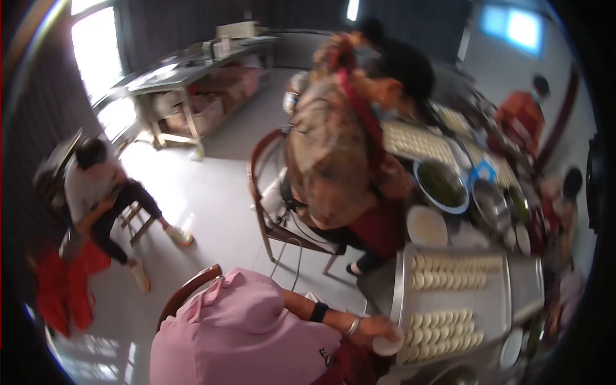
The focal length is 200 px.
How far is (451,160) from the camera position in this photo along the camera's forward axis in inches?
34.69

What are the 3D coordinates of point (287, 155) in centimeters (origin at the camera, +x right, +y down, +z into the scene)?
(-4.7, -8.7, 59.3)

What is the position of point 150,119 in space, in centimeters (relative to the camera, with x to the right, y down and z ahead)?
(-172.6, -73.8, 165.3)

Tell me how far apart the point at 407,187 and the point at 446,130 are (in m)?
0.85

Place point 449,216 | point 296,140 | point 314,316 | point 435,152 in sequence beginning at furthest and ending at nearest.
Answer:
point 435,152
point 449,216
point 296,140
point 314,316

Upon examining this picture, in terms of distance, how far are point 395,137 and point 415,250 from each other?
0.63 metres

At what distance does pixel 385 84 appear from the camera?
0.40 meters

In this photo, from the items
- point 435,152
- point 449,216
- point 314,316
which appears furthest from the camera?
point 435,152

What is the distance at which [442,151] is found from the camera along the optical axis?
92.2cm

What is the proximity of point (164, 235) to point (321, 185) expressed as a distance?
1.25 metres

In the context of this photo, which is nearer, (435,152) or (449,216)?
(449,216)

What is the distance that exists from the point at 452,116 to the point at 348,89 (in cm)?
149.8

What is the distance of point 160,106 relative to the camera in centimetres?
148.5

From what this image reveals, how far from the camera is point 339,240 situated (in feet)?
2.40

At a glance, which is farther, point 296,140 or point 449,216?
point 449,216

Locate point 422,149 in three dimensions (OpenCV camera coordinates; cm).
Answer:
(65.0, -19.2, 91.5)

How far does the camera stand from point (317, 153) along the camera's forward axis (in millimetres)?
461

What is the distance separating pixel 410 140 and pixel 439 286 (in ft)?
2.55

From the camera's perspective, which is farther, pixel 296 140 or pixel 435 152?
pixel 435 152

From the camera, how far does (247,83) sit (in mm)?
2171

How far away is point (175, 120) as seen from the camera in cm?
152.8

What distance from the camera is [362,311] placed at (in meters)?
0.83

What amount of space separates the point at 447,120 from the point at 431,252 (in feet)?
3.93
